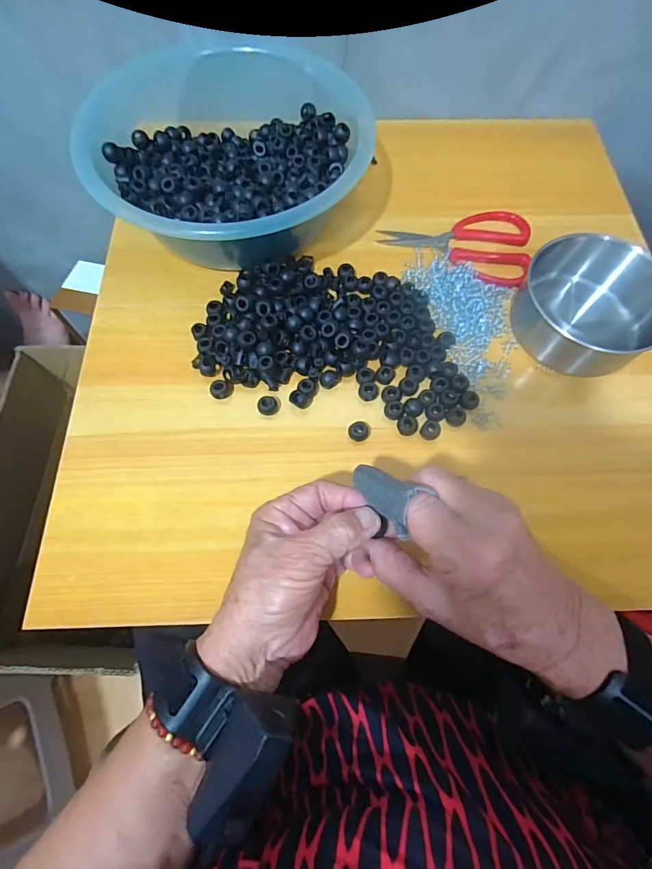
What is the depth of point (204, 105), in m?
0.392
